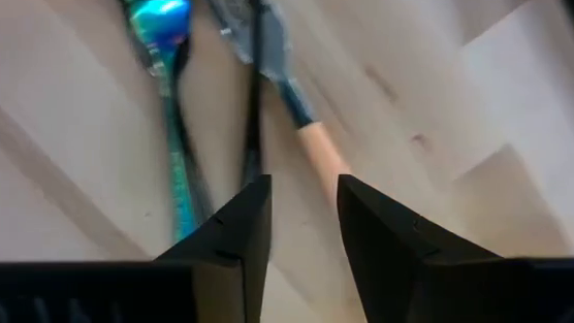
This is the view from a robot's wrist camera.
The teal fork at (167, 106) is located 8 centimeters from the end effector's fingertips.
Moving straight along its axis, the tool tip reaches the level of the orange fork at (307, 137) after 5 centimeters.
